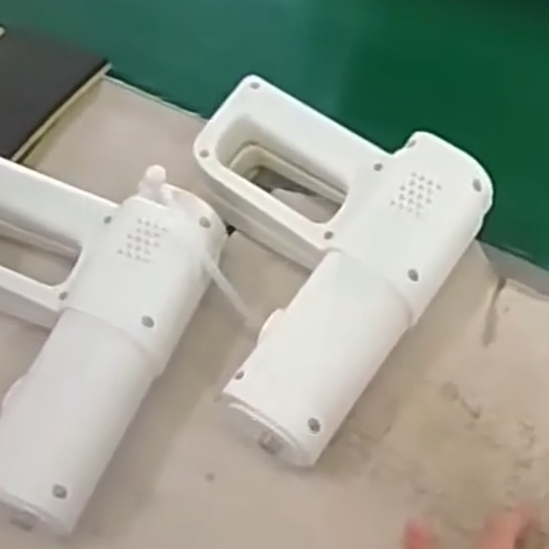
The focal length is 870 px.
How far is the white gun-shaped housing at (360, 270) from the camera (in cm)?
54.5
